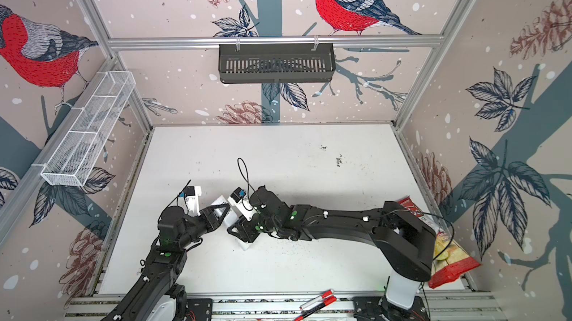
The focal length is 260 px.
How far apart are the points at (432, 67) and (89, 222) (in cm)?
137.3
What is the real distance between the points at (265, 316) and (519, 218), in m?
0.721
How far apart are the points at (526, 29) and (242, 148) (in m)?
0.950
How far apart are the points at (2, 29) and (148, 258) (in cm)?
62.9
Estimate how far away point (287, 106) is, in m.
1.220
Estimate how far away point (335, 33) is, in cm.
97.1
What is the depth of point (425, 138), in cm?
109.8
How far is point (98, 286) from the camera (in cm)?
81.7
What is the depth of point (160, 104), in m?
1.212
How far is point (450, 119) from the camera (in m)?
0.928
